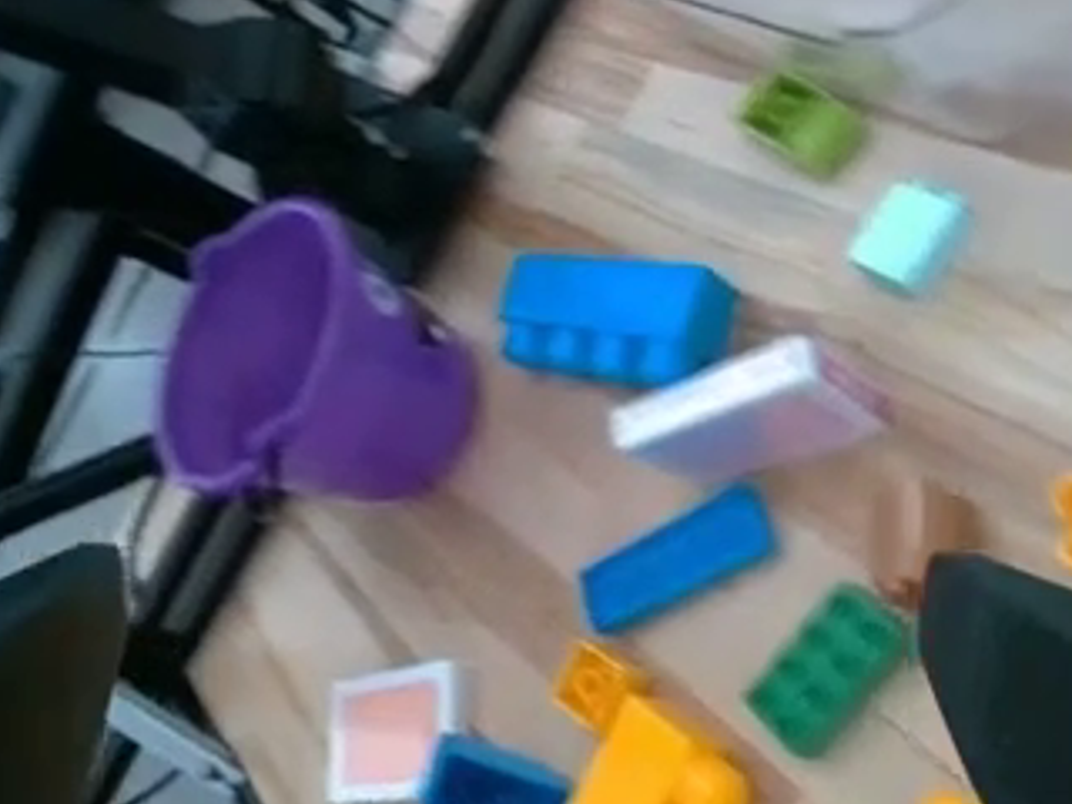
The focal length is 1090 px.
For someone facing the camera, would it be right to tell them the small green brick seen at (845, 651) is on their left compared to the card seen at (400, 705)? yes
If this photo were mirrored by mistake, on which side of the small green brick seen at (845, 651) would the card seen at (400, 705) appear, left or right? right
